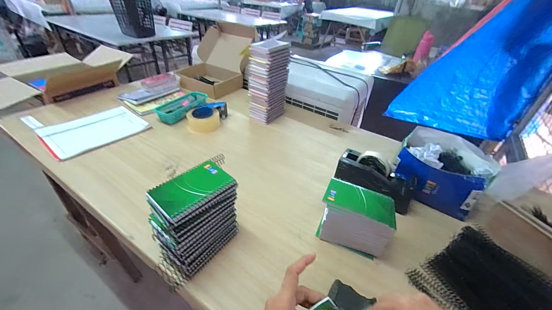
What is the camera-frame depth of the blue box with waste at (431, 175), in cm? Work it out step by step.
Opposite edges: (402, 142), (478, 197)
Real span across the view ≈ 26.5 cm
Span in pixels = √((478 − 402)² + (197 − 142)²) = 94 px
Focal length ≈ 240 px
Depth = focal length × real span ÷ span in pixels = 240 × 26.5 ÷ 94 = 67.7 cm
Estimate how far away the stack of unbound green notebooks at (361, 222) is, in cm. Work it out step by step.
Opposite edges: (322, 201), (396, 226)
Real span across the view ≈ 17.1 cm
Span in pixels = √((396 − 322)² + (226 − 201)²) = 78 px
Depth = focal length × real span ÷ span in pixels = 240 × 17.1 ÷ 78 = 52.6 cm
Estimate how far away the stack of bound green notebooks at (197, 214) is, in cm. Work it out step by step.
Opposite edges: (221, 154), (173, 290)
Real span across the view ≈ 27.8 cm
Span in pixels = √((221 − 173)² + (290 − 154)²) = 144 px
Depth = focal length × real span ÷ span in pixels = 240 × 27.8 ÷ 144 = 46.3 cm
